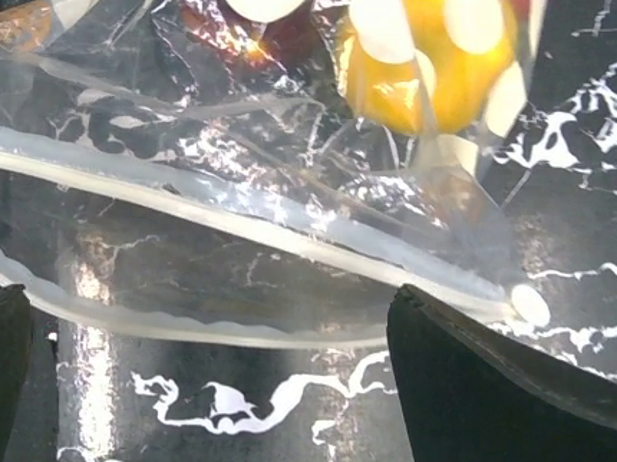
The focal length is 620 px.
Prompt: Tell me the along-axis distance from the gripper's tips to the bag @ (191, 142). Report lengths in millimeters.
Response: 32 millimeters

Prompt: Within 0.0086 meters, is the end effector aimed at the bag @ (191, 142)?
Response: no

